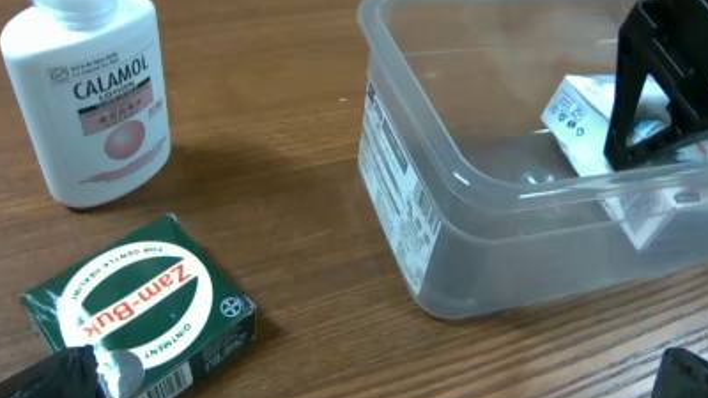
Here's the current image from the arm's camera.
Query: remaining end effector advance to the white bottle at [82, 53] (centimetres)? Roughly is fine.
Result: 14
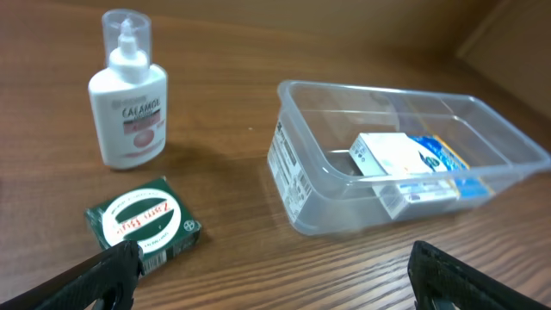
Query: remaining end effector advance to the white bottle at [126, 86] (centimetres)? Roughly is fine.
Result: 14
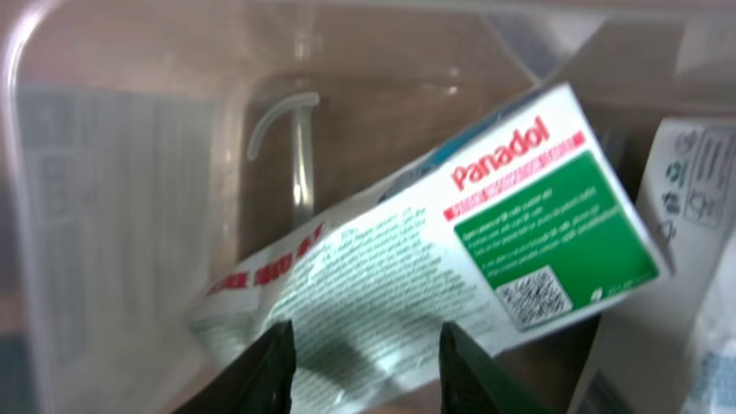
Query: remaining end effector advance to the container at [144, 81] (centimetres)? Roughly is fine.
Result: 7
